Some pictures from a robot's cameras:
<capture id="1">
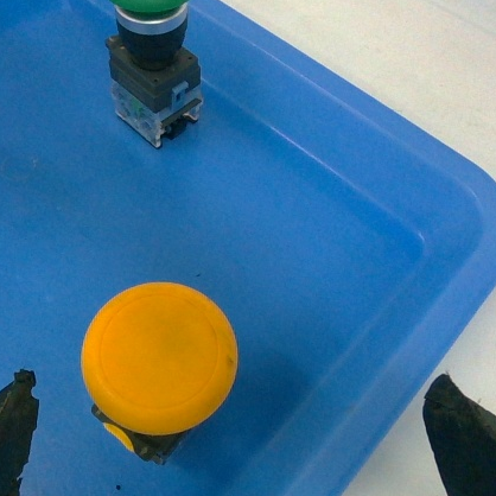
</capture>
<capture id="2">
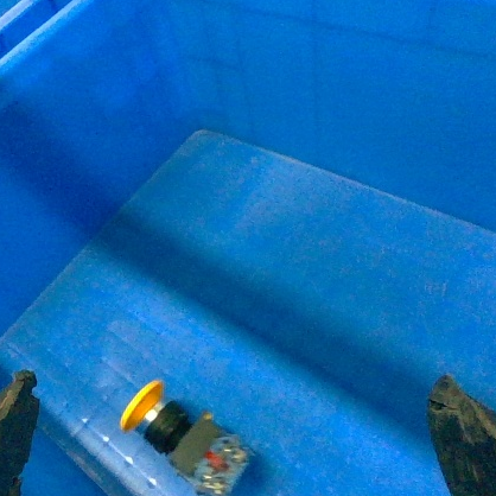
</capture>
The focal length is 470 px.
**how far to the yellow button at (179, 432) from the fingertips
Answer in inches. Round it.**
8 in

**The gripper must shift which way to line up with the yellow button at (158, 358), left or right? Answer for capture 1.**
left

